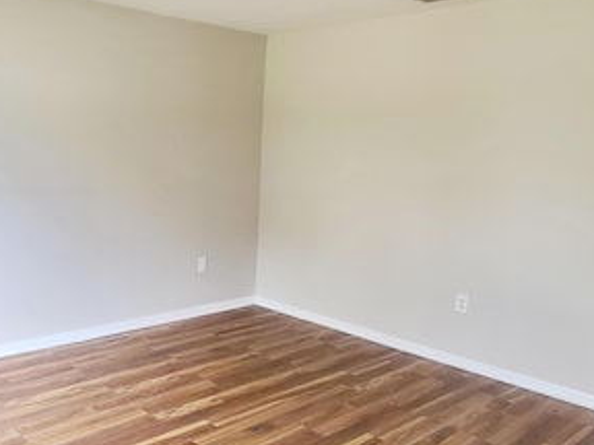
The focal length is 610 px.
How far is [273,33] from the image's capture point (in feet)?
14.8

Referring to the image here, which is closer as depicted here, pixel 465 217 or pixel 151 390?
pixel 151 390

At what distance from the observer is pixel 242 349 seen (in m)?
3.76

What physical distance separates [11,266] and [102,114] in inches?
41.7

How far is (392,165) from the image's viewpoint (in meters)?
3.99

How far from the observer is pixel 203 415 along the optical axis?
2768 millimetres

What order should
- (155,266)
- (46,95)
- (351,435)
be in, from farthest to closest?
(155,266) → (46,95) → (351,435)

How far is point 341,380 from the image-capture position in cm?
338

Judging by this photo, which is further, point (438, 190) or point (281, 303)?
point (281, 303)

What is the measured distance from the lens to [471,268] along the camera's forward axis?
146 inches

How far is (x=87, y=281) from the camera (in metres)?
3.63

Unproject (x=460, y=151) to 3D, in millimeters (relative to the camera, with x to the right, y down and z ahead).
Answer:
(892, -394, 3701)

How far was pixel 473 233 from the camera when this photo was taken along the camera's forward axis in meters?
3.69

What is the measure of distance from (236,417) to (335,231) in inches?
71.8

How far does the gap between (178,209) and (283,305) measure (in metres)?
1.15

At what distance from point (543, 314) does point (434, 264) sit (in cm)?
65

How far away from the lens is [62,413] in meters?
2.63

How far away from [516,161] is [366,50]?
1.19 meters

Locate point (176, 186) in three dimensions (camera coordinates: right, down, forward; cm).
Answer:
(-83, -24, 409)

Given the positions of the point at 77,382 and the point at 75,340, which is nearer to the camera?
the point at 77,382

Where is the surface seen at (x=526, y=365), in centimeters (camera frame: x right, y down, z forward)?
(120, 78, 354)

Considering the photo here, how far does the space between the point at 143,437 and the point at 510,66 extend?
264 cm

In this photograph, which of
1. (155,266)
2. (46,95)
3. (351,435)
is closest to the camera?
(351,435)
